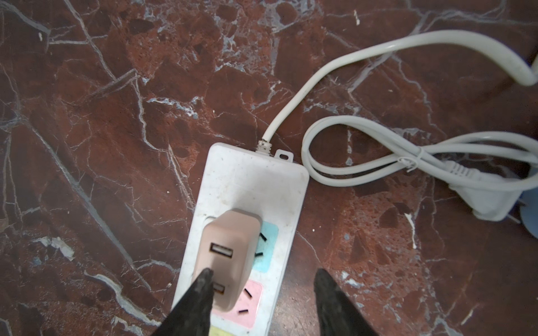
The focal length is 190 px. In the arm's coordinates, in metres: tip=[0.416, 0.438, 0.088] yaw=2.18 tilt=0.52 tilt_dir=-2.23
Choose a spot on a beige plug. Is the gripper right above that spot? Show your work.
Beige plug: pixel (230, 241)
Spot straight below the gripper: (270, 244)
Gap right in the picture: about -0.014 m
Gap up in the picture: about 0.016 m
Picture right, in the arm's axes = (cos(yaw), sin(yaw)) = (cos(2.18), sin(2.18)) = (-0.572, 0.820)
Picture up, in the arm's axes = (-sin(yaw), cos(yaw)) = (-0.820, -0.572)
Move = gap right * picture right + gap up * picture up = -0.014 * (-0.572, 0.820) + 0.016 * (-0.820, -0.572) = (-0.005, -0.021) m
New position = tip + move = (0.416, 0.438) + (-0.005, -0.021) = (0.411, 0.417) m
Distance to move = sqrt((-0.005)^2 + (-0.021)^2) = 0.022 m
Lined up (within 0.02 m)? 0.022 >= 0.02, so no
